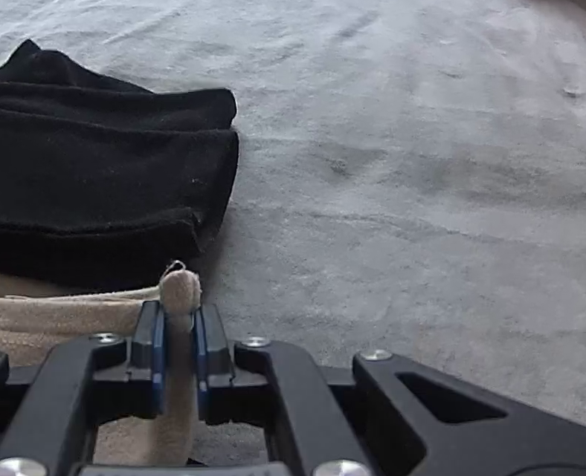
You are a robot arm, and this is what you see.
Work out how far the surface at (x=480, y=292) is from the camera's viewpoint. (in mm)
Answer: Approximately 234 mm.
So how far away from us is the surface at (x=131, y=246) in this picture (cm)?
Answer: I'd estimate 19.6 cm.
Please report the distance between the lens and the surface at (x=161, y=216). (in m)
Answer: It's 0.201 m away.
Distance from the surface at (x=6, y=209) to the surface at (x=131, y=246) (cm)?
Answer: I'd say 6.0 cm.
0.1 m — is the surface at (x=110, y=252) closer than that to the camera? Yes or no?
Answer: No
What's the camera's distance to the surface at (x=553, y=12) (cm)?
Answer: About 57.9 cm from the camera.
